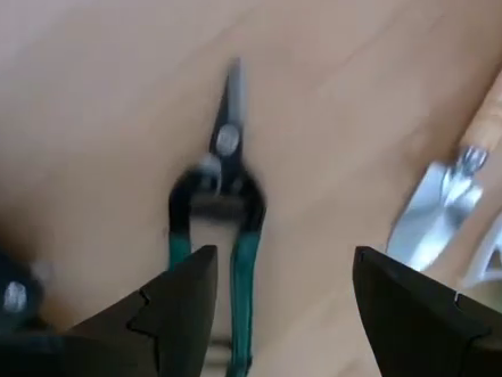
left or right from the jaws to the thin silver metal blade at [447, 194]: Right
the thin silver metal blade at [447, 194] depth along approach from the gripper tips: 9 centimetres
